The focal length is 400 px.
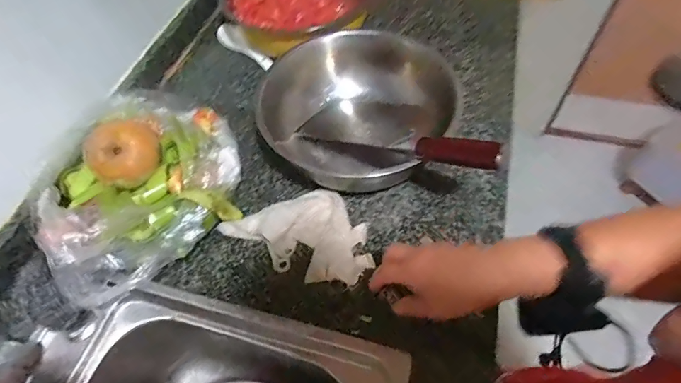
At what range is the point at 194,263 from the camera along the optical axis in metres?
0.501

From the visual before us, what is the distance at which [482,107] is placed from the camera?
1.930 feet

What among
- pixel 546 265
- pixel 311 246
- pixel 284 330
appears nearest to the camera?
pixel 546 265

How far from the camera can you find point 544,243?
12.96 inches

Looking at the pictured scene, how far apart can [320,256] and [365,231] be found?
6.6cm

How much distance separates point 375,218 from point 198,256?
23.0 cm

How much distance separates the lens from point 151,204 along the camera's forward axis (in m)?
0.459

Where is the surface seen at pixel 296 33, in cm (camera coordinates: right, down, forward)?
(-7.1, -25.8, 65.3)

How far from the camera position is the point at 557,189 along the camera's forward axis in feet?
4.983

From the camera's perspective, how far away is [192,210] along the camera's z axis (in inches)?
18.90

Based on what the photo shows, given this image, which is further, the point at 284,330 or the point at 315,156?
the point at 315,156

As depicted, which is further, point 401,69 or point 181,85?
point 181,85

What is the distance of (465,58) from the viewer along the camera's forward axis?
0.657m

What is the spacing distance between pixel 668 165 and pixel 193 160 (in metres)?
1.374

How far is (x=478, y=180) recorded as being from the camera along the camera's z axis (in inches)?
21.25

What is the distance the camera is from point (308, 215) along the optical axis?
514mm

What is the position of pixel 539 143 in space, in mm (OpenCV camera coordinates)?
(734, -179, 1484)

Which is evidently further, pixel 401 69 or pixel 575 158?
pixel 575 158

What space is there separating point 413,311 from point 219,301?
0.742 feet

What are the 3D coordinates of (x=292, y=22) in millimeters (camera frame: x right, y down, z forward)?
(-79, -276, 655)

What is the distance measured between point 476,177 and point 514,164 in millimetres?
1164

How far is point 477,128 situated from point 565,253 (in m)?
0.305

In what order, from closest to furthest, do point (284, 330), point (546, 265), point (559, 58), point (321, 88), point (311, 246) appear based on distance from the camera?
point (546, 265) → point (284, 330) → point (311, 246) → point (321, 88) → point (559, 58)
